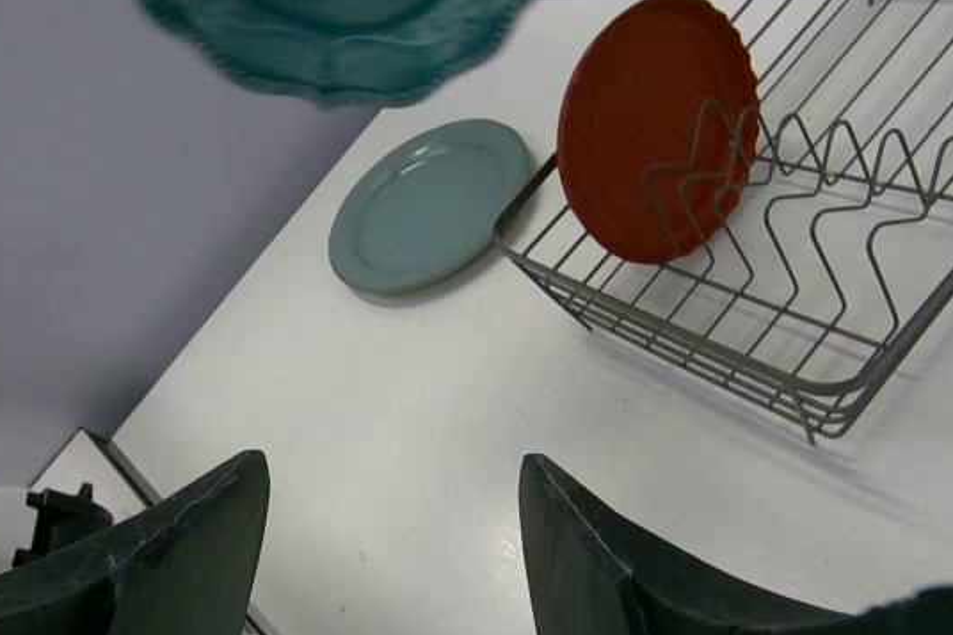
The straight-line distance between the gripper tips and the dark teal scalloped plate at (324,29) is 0.228 m.
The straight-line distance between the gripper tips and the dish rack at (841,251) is 0.429 m.
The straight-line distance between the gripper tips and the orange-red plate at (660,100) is 0.424 m.
